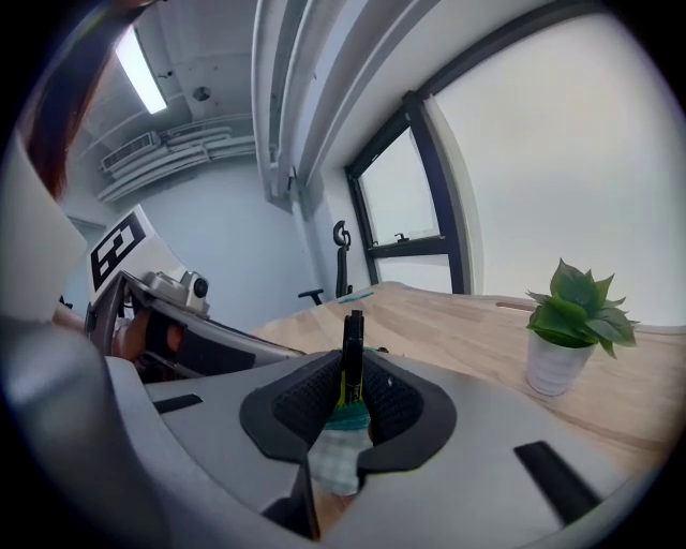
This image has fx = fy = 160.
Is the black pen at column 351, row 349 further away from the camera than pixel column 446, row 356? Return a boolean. false
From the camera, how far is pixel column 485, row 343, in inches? Roughly 10.0in.
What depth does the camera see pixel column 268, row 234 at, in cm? The depth is 202.5cm.
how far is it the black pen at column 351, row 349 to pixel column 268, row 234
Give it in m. I'd say 2.294m.
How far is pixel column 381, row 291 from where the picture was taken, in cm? Maybe 79.3cm.
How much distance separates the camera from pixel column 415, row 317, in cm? Estimated at 45.2cm.
